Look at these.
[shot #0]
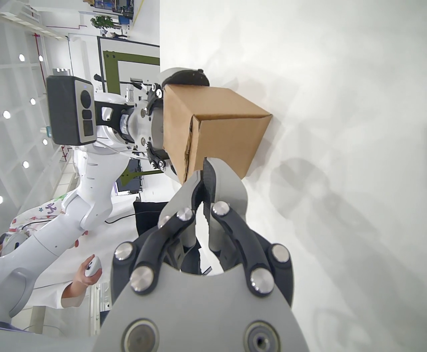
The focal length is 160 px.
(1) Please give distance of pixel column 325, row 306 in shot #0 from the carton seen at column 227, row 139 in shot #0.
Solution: 168 mm
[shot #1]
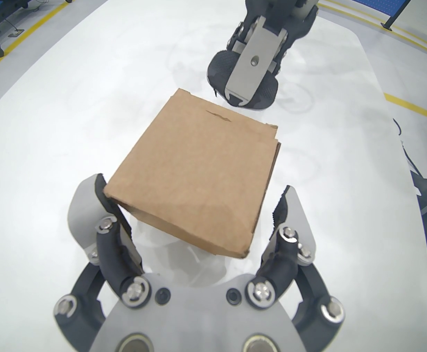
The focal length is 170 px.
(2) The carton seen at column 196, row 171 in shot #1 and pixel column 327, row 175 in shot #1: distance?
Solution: Around 193 mm.
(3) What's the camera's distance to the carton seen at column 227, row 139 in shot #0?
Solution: The carton seen at column 227, row 139 in shot #0 sits about 140 mm away.
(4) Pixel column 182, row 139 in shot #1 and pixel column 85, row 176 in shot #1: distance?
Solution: About 129 mm apart.
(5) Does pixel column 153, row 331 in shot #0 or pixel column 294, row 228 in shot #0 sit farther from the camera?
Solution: Pixel column 294, row 228 in shot #0, I'd say.
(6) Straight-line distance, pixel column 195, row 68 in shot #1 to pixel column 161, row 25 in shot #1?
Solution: My estimate is 138 mm.
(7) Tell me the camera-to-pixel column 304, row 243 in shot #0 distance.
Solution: The depth is 134 mm.
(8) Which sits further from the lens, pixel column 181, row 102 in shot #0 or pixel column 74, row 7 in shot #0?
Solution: Farther: pixel column 74, row 7 in shot #0
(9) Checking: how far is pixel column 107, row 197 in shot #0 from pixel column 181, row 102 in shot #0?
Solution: It comes to 378 mm.
